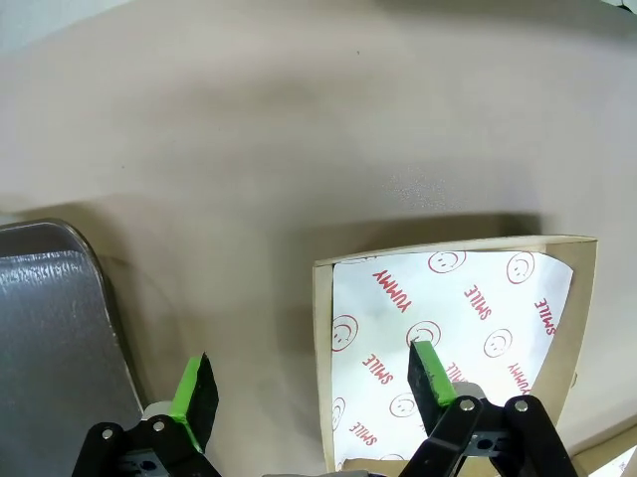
range the empty lined box at <448, 328> to the large brown tray at <50, 328>: 22.3 cm
pixel <431, 393>/the large brown tray at <50, 328> farther from lens: the large brown tray at <50, 328>
camera depth of the empty lined box at <448, 328>: 17.0 cm
camera depth of pixel <558, 269>: 15.6 cm
